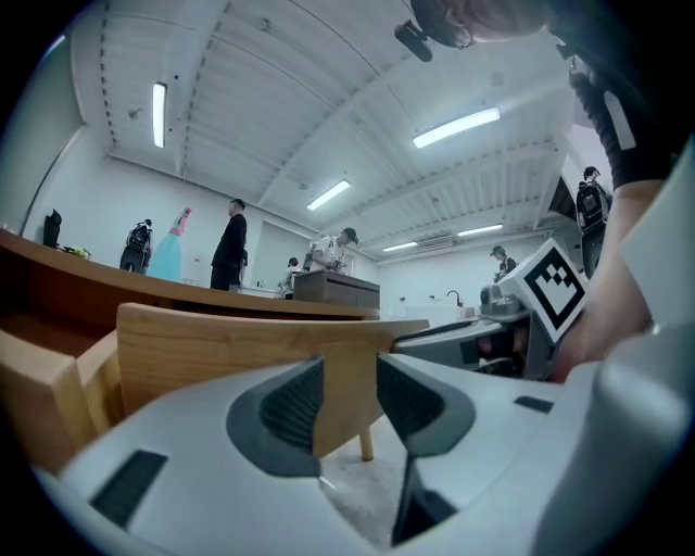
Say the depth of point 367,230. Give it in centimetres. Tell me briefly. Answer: About 471 centimeters from the camera.
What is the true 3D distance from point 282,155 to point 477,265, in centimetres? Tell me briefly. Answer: Around 546 centimeters, point to point.
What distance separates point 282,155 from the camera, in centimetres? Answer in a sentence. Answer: I'd estimate 225 centimeters.
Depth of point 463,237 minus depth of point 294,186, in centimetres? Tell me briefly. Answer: 120 centimeters behind.
